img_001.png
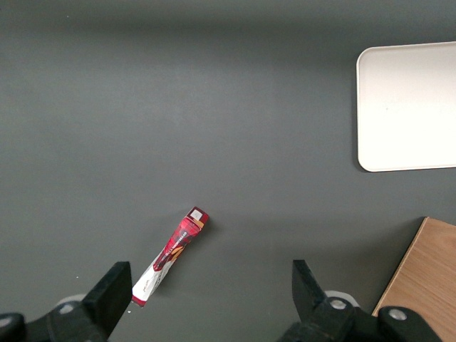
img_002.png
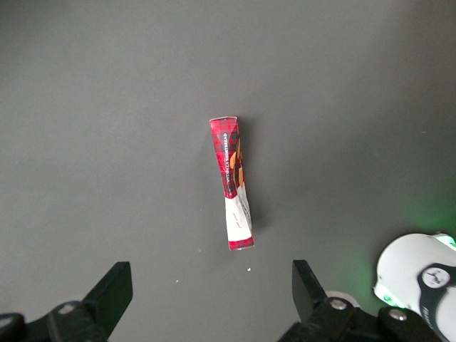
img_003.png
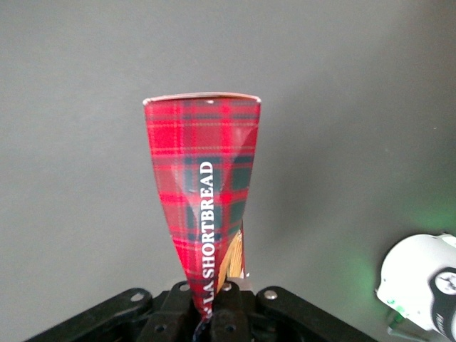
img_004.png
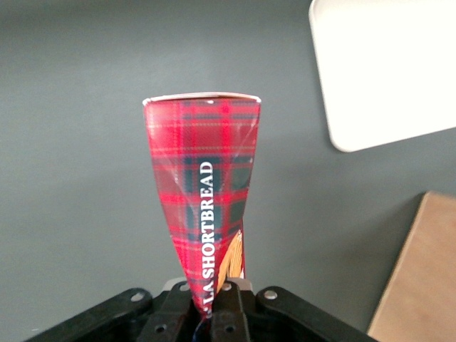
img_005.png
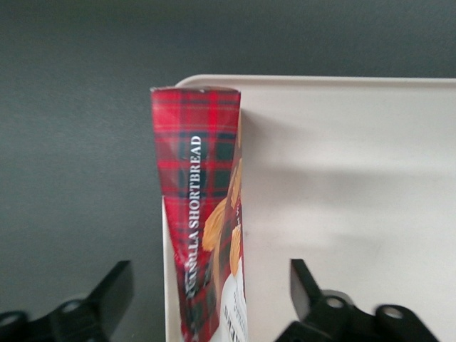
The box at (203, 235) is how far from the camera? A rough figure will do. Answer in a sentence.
In camera coordinates, the box at (203, 235) has a depth of 12 centimetres.
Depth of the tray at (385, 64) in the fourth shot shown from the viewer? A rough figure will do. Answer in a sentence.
From where the picture was taken, the tray at (385, 64) in the fourth shot shown is about 46 centimetres away.
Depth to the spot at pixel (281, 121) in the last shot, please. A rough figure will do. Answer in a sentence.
The camera is separated from the spot at pixel (281, 121) in the last shot by 23 centimetres.
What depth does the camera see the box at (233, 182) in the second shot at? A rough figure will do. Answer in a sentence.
The box at (233, 182) in the second shot is at a depth of 42 centimetres.
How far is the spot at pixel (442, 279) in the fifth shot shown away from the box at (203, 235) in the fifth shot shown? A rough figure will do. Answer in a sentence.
Going straight from the spot at pixel (442, 279) in the fifth shot shown to the box at (203, 235) in the fifth shot shown covers 24 centimetres.
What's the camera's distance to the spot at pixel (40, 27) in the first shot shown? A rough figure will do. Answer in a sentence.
The distance between the camera and the spot at pixel (40, 27) in the first shot shown comes out to 61 centimetres.
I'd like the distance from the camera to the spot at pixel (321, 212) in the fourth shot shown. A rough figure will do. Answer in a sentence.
The spot at pixel (321, 212) in the fourth shot shown sits 52 centimetres from the camera.
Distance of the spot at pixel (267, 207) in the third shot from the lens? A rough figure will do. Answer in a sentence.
The distance between the lens and the spot at pixel (267, 207) in the third shot is 50 centimetres.
